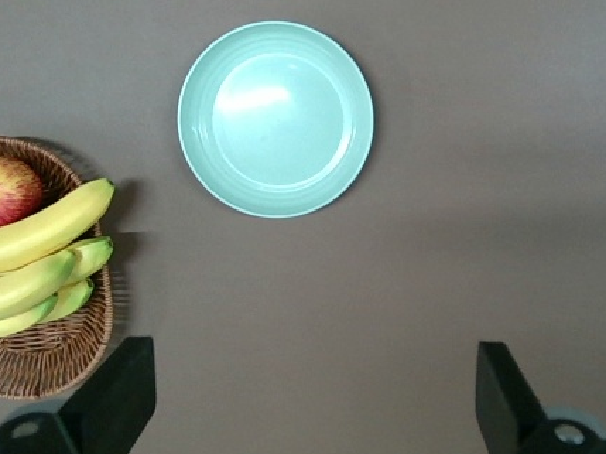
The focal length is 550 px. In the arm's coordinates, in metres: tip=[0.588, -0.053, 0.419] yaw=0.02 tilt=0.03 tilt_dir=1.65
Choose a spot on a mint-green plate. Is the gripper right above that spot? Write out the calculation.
Mint-green plate: pixel (273, 118)
Spot straight below the gripper: (343, 199)
Gap right in the image ≈ -0.071 m
Gap up in the image ≈ 0.087 m
Image right, in the arm's axes = (cos(yaw), sin(yaw)) = (cos(0.02), sin(0.02)) = (1.000, 0.020)
Image up, in the arm's axes = (-sin(yaw), cos(yaw)) = (-0.020, 1.000)
Move = gap right × image right + gap up × image up = -0.071 × (1.000, 0.020) + 0.087 × (-0.020, 1.000) = (-0.073, 0.086) m
New position = tip + move = (0.588, -0.053) + (-0.073, 0.086) = (0.515, 0.033) m
Length of the move = √((-0.073)² + 0.086²) = 0.113 m
Lined up (within 0.02 m)? 0.113 ≥ 0.02, so no
